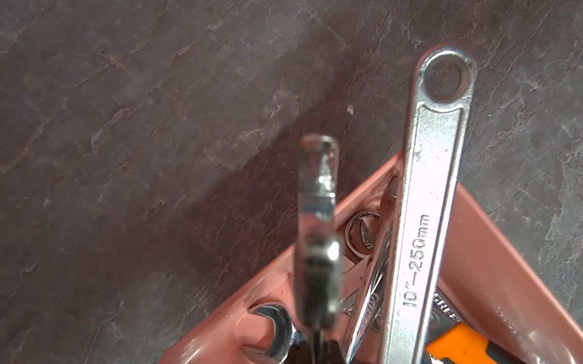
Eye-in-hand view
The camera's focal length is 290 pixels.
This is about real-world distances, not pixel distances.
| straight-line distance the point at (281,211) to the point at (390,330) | 4 inches |
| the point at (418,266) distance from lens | 5 inches |
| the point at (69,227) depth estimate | 9 inches |
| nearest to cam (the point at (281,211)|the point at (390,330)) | The point at (390,330) |
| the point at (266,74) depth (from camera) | 10 inches |
